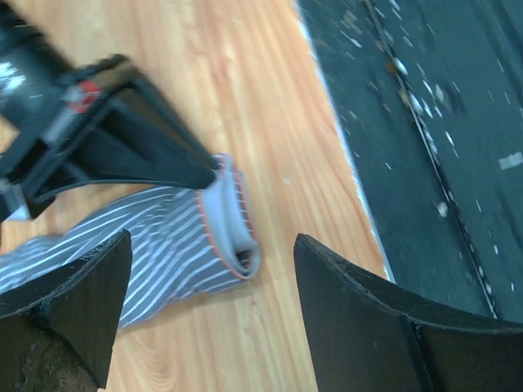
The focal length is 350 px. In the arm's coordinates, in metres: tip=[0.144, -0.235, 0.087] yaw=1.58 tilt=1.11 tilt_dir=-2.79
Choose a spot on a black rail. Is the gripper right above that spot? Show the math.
Black rail: at (436, 147)
Where the gripper would land: (283, 240)
Gap right in the picture: about 0.081 m
Gap up in the picture: about 0.047 m
Picture right, in the arm's axes = (cos(yaw), sin(yaw)) = (cos(1.58), sin(1.58)) = (-0.009, 1.000)
Picture up, in the arm's axes = (-sin(yaw), cos(yaw)) = (-1.000, -0.009)
Move = gap right * picture right + gap up * picture up = 0.081 * (-0.009, 1.000) + 0.047 * (-1.000, -0.009) = (-0.048, 0.081) m
Target = tip + move = (0.144, -0.235) + (-0.048, 0.081) = (0.096, -0.154) m
Distance to move = sqrt((-0.048)^2 + 0.081^2) = 0.094 m
Lined up (within 0.02 m)? 0.094 >= 0.02, so no
